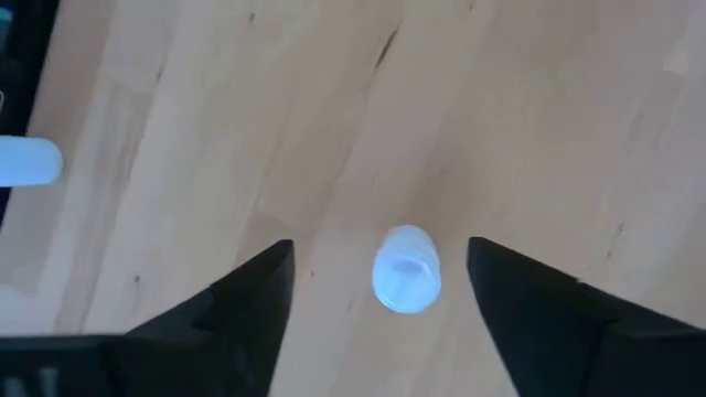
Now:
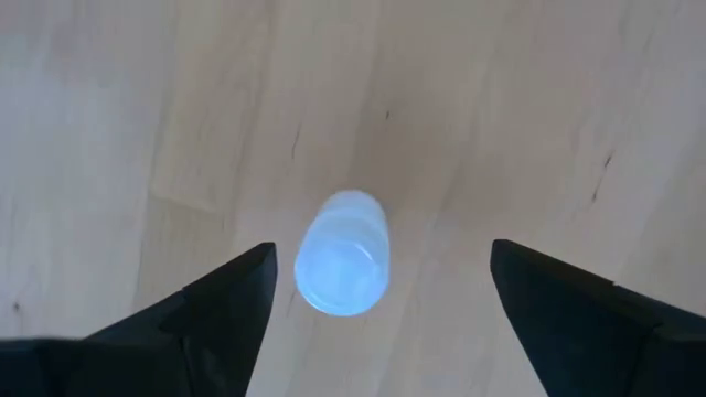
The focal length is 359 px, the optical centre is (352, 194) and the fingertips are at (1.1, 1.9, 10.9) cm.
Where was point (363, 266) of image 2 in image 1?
[421, 278]
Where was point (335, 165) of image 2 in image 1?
[399, 204]
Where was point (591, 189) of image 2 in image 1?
[607, 248]
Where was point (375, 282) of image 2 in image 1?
[429, 291]
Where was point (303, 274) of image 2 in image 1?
[379, 278]
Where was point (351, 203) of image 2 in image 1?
[410, 234]
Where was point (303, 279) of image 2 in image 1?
[380, 285]
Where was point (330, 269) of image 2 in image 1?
[398, 277]
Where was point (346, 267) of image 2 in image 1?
[409, 277]
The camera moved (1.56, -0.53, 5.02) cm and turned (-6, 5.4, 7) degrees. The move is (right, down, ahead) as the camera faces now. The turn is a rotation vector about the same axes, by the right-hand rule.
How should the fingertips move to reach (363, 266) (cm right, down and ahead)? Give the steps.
Same point in image 1: (421, 278)
Lens distortion: small
Without the rotation = (421, 278) rotated by (6, -5.4, -7) degrees = (393, 232)
Shift in y = 232 - 266 = -34 px
Pixels from centre = 232 - 194 = 38 px
Depth = (focal length · move down - pixels from centre · move ahead) / shift = (359 · (-0.53) - 38 · 5.02) / (-34) = (-190.27 - 190.76) / (-34) = -381.03 / (-34) = 11.2 cm
Right of the camera = (x - centre x) · depth / focal length = (363 - 352) · 11.2 / 359 = 0.3 cm
Down from the camera = (y - centre y) · depth / focal length = (266 - 194) · 11.2 / 359 = 2.2 cm
Offset = (right, down, depth) - fingertips = (0.3, 2.2, 11.2) - (1.1, 1.9, 10.9) = (-0.8, 0.3, 0.3) cm
Would closing now pinch that exact spot? yes
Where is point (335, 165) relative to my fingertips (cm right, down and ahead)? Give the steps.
Same point in image 1: (399, 204)
Lens distortion: small
Without the rotation = (399, 204) rotated by (6, -5.4, -7) degrees = (364, 163)
Shift in x = 364 - 335 = 29 px
Pixels from centre = 364 - 352 = 12 px
Depth = (focal length · move right - pixels from centre · move ahead) / shift = (359 · 1.56 - 12 · 5.02) / 29 = (560.04 - 60.24) / 29 = 499.8 / 29 = 17.2 cm
Right of the camera = (x - centre x) · depth / focal length = (335 - 352) · 17.2 / 359 = -0.8 cm
Down from the camera = (y - centre y) · depth / focal length = (165 - 194) · 17.2 / 359 = -1.4 cm
Offset = (right, down, depth) - fingertips = (-0.8, -1.4, 17.2) - (1.1, 1.9, 10.9) = (-1.9, -3.3, 6.3) cm
Would closing now pinch that exact spot? no
